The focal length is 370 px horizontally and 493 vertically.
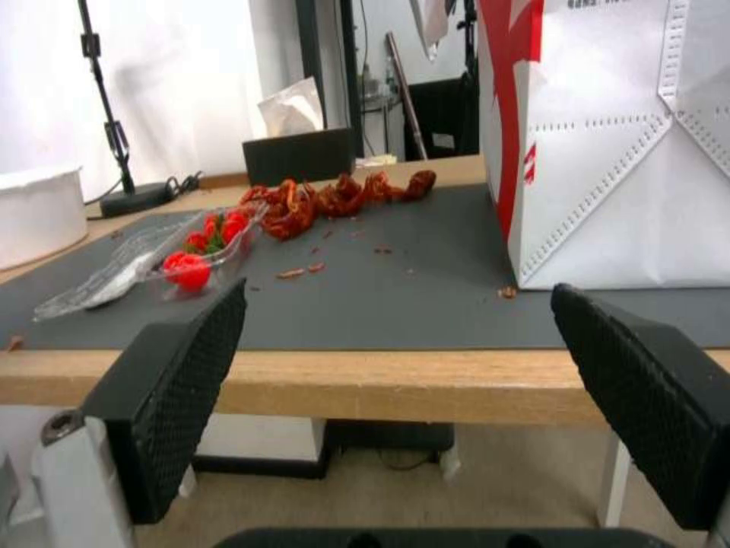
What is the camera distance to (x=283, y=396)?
0.841ft

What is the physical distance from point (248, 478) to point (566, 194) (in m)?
1.260

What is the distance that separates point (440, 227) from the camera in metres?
0.460

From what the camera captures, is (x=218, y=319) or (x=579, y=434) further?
(x=579, y=434)

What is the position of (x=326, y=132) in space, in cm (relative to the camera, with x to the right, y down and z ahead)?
(-8.2, -22.4, 77.1)

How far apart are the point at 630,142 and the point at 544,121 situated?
0.060 meters

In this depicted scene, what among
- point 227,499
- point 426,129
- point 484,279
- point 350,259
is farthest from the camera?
point 426,129

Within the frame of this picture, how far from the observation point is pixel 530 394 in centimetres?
22.0

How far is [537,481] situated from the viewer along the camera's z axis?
1.119 m

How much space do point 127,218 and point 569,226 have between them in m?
0.782

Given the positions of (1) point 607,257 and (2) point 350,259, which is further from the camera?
(2) point 350,259

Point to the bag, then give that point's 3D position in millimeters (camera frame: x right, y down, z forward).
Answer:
[609,151], at (176, -67, 264)

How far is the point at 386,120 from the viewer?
1.902 m

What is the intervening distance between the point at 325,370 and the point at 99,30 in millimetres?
1000

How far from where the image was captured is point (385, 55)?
2.657 m

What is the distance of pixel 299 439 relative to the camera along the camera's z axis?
1.244m

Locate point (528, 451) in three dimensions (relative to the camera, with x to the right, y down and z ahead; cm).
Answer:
(53.6, 43.7, 120.5)

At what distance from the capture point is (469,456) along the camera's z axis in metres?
1.223

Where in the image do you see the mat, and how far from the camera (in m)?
(395, 304), 0.318 m
